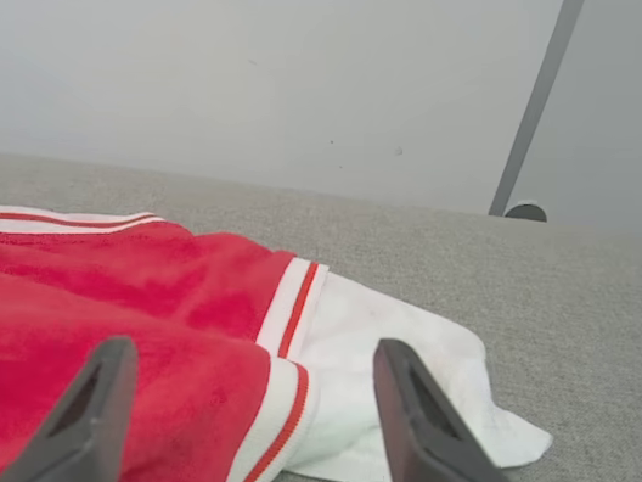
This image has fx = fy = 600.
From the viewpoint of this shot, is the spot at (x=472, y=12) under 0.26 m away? No
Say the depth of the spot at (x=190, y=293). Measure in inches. 9.0 in
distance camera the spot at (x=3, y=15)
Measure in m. 0.523 m
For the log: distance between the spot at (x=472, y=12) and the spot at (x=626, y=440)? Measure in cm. 39.3 cm
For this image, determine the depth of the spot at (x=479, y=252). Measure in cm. 32.6 cm
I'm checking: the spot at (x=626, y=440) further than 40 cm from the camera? No
